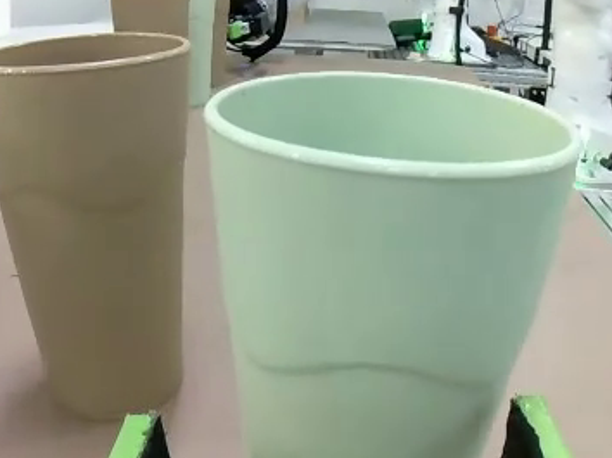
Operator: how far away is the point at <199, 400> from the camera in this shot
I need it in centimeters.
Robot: 28 cm
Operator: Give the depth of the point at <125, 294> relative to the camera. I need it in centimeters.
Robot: 24 cm
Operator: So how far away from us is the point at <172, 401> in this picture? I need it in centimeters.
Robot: 28 cm
